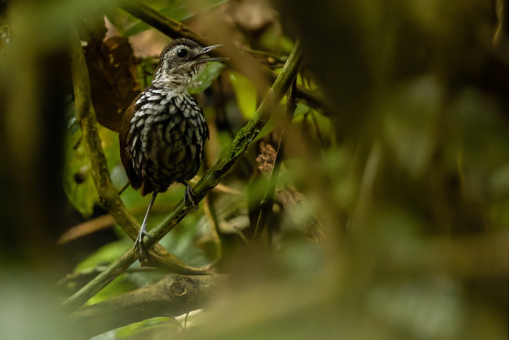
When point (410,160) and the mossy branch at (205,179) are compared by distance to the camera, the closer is point (410,160).
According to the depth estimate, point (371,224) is 29.8 centimetres from the camera.
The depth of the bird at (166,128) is 43.8 centimetres.
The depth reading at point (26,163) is 35.9 centimetres.
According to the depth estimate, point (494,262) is 29.7 centimetres from the camera.
